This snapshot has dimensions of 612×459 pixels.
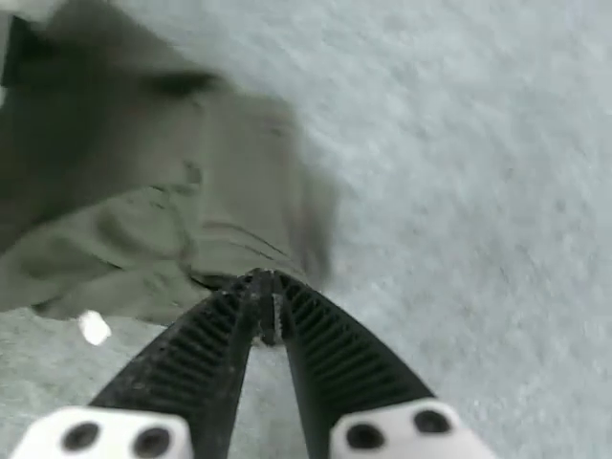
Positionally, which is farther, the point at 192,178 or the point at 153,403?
the point at 192,178

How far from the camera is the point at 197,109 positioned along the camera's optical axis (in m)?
0.212

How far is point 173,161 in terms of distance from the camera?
0.707 ft

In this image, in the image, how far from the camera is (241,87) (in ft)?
0.723

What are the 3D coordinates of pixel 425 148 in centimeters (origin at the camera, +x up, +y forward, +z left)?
(4.3, 24.7, -7.1)

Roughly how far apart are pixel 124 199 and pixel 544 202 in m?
0.244

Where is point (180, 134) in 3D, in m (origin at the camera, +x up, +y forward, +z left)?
(0.044, 0.214, 0.059)

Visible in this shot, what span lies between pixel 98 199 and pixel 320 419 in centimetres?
17.2

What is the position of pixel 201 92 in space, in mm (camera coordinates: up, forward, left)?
(64, 212, 48)

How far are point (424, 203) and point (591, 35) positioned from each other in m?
0.136

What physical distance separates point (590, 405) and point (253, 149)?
310 mm

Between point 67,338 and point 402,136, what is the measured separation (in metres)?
0.211

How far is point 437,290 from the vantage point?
26.9 cm

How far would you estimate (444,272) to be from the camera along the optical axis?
0.267m

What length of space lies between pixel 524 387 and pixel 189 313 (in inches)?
11.11

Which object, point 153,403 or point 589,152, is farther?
point 589,152

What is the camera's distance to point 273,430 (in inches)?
10.69

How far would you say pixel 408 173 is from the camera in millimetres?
248

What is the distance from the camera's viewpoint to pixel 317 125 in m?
0.232

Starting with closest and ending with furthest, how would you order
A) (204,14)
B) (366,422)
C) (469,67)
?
(366,422) → (204,14) → (469,67)

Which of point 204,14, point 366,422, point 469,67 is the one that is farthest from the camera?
point 469,67

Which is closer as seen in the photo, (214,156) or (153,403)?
(153,403)

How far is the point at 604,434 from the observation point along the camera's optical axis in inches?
12.96
